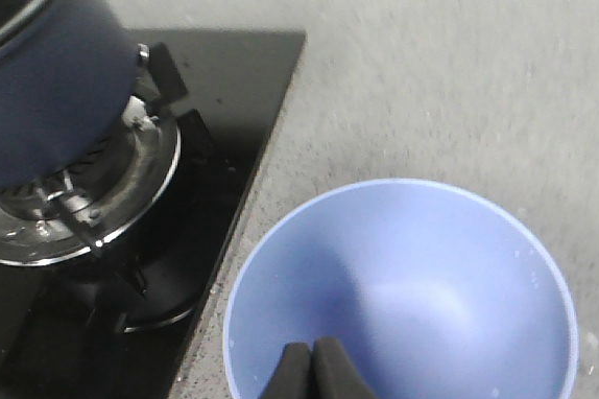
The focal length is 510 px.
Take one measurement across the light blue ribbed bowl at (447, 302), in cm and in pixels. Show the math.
Physical size ≈ 14.8 cm
Opposite edges: (243, 267), (575, 372)
Size in pixels = √((575 − 243)² + (372 − 267)²) = 348 px
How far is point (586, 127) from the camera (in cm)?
34.7
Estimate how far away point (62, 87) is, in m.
0.281
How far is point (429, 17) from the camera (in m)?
0.439
